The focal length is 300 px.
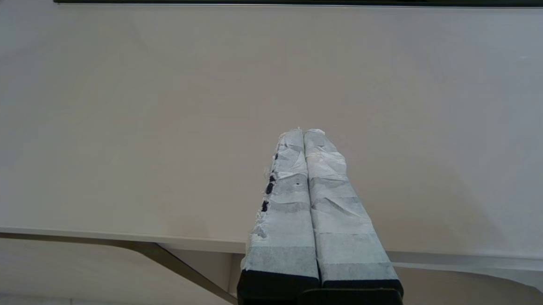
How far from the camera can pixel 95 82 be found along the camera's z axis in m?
0.309

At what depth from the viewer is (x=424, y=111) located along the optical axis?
10.64 inches

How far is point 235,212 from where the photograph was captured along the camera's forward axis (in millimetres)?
228

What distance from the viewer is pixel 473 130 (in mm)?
257

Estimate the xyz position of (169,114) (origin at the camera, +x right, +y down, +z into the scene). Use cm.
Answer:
(-9.4, -3.5, 28.2)

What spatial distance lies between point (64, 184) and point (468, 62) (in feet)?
1.274

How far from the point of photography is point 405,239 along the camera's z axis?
21.1 cm

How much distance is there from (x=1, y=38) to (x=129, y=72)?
6.85 inches

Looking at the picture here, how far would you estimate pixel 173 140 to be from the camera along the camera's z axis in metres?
0.267

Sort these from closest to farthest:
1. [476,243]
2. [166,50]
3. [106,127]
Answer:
[476,243], [106,127], [166,50]

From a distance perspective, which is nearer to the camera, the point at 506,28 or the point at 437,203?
the point at 437,203

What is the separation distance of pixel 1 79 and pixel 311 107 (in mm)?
320

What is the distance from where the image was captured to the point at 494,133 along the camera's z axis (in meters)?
0.254

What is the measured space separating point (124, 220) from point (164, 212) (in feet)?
0.097

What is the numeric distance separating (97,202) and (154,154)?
0.186 feet

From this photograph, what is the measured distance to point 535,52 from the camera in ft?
0.990

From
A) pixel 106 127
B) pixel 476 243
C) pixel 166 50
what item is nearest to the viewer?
pixel 476 243

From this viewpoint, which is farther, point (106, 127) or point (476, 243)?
point (106, 127)

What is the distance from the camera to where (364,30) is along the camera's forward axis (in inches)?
13.07

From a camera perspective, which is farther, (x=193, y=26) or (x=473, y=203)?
(x=193, y=26)

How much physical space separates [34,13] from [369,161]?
16.81 inches

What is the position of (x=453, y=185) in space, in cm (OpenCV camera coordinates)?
(14.2, 2.6, 23.1)

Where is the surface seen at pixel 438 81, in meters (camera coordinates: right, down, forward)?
(0.161, -0.069, 0.288)
